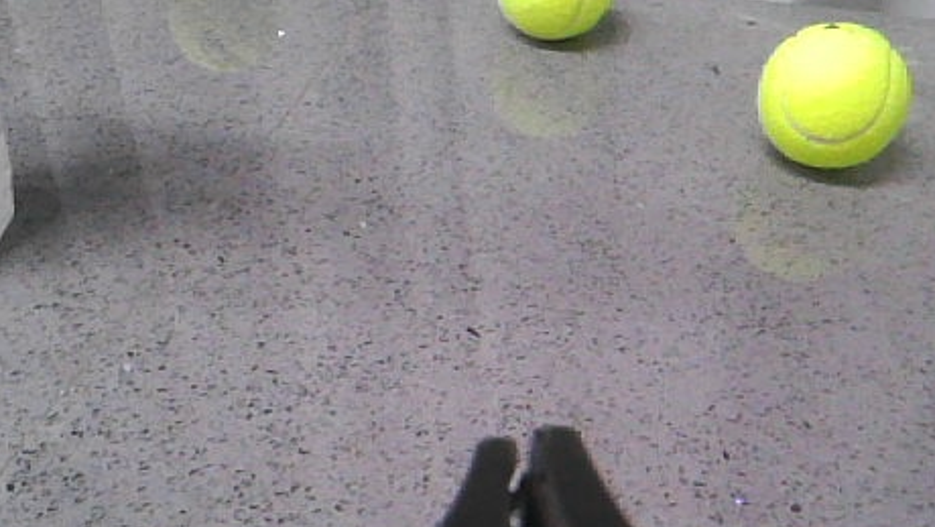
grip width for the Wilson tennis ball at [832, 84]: 2.6 inches
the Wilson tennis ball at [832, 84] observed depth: 17.3 inches
